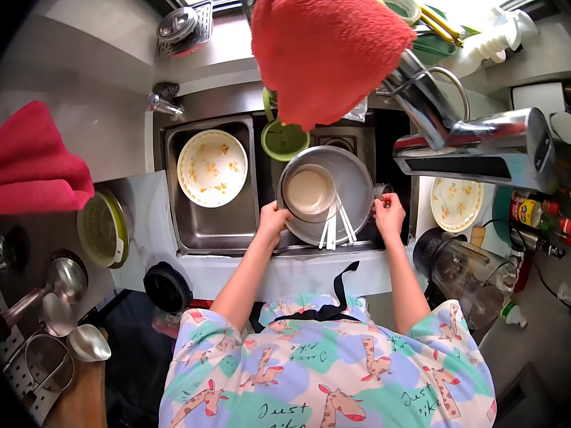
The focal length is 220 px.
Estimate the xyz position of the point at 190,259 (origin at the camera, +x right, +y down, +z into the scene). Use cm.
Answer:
(-26.5, 12.6, 55.9)

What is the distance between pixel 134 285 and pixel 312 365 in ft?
2.169

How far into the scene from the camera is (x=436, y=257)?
0.417m

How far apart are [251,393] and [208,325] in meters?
0.166

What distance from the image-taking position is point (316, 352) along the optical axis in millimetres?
249

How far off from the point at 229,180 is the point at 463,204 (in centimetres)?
66.8

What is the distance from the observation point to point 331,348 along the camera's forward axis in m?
0.253

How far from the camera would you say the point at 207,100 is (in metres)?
0.474

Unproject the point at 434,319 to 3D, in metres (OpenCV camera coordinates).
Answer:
(0.274, 0.199, 0.304)

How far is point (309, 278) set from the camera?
1.784 ft

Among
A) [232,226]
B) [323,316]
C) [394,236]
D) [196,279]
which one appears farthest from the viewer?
[232,226]

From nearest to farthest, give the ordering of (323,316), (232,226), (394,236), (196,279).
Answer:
(323,316) < (394,236) < (196,279) < (232,226)

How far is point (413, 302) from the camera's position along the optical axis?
38.0 cm

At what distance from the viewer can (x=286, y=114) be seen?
0.646 ft

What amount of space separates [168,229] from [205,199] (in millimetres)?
136

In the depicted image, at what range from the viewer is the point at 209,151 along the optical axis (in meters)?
0.569

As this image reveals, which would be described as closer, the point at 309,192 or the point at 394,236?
the point at 394,236

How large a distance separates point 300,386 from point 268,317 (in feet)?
0.914

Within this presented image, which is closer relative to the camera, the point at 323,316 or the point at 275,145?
the point at 323,316

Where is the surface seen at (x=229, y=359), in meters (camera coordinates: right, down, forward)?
(-0.085, 0.212, 0.263)

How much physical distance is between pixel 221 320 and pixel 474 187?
715 millimetres

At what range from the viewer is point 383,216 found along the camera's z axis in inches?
19.67
